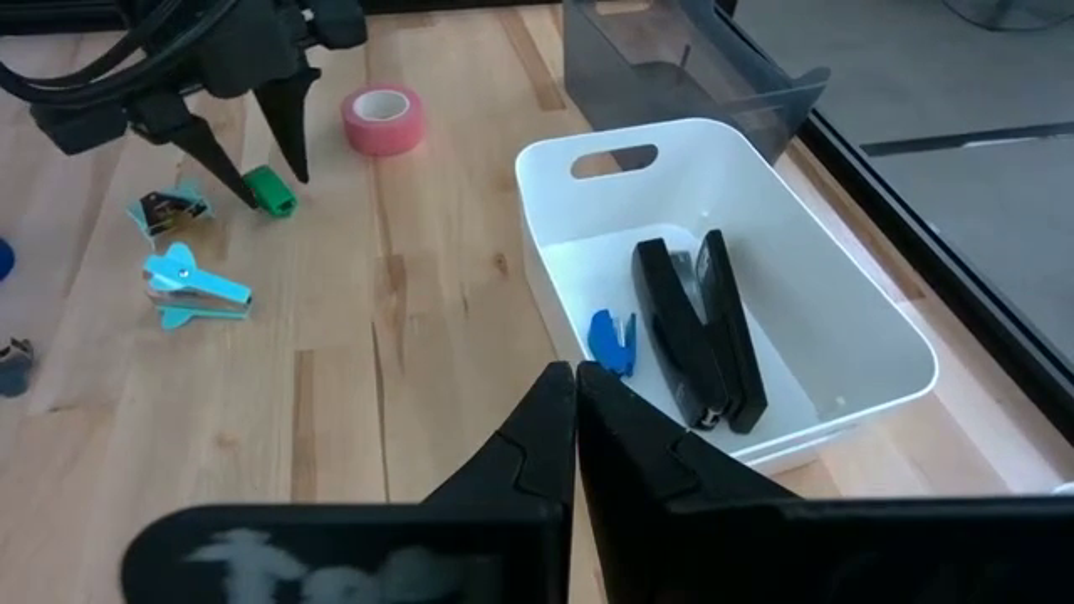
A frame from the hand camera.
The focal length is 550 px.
To reach the pink tape roll, the blue staple remover near (x=613, y=341) would have to move horizontally in the image, toward the left.
If the black stapler were picked up and set down at the small green toothed staple remover near (x=267, y=190), it would have traveled across the image to the left.
Since the cyan staple remover near (x=198, y=281) won't move, the black stapler must go to the left in the image to meet it.
